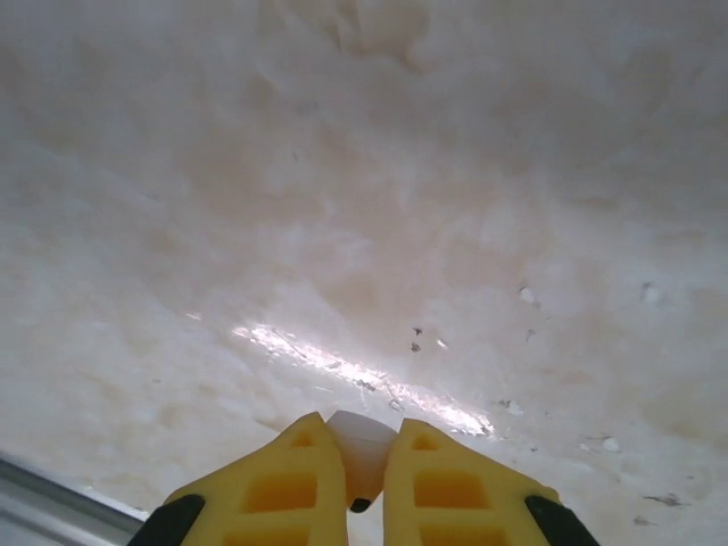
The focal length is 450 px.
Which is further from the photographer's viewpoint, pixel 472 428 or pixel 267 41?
pixel 472 428

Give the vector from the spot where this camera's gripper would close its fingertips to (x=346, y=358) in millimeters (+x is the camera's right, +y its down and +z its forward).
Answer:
(-9, 4, 122)

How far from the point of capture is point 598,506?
214mm

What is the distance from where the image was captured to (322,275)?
0.683 feet

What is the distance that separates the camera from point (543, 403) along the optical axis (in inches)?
8.14

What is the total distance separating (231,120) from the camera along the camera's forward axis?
0.199 metres

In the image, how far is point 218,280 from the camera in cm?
21.6

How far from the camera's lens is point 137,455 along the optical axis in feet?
0.801

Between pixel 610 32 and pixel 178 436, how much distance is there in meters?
0.273

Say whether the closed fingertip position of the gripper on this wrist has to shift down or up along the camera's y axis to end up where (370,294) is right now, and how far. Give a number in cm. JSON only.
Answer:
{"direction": "up", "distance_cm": 2.8}

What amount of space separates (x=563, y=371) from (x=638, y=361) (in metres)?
0.032

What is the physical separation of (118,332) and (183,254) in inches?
2.28

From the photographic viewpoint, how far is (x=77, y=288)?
0.745 feet

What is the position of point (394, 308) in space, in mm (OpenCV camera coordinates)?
(14, 14, 207)

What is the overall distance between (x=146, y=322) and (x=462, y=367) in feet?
0.520

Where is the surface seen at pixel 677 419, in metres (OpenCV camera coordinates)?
(0.141, 0.064, 0.200)

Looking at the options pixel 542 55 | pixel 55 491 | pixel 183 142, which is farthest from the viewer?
pixel 55 491

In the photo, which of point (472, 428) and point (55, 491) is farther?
point (55, 491)

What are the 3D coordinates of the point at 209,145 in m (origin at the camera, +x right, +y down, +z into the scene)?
(-0.070, -0.060, 0.202)

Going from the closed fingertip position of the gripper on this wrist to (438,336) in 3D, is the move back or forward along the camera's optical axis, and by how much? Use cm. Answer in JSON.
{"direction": "forward", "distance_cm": 11.3}

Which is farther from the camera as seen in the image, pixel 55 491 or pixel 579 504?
pixel 55 491

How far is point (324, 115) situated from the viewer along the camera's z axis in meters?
0.193

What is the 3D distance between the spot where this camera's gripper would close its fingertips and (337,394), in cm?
12.9

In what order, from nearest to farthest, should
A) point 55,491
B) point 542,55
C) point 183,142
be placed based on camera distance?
point 542,55 < point 183,142 < point 55,491

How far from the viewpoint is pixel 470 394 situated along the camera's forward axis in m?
0.211

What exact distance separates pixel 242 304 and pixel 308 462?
0.153 metres
